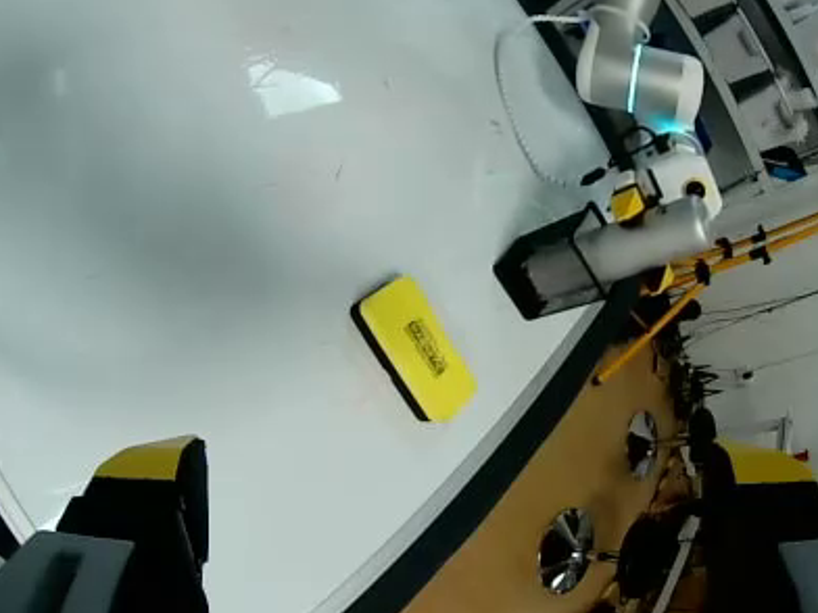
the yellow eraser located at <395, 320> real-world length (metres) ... 0.109
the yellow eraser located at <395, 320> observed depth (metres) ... 0.312
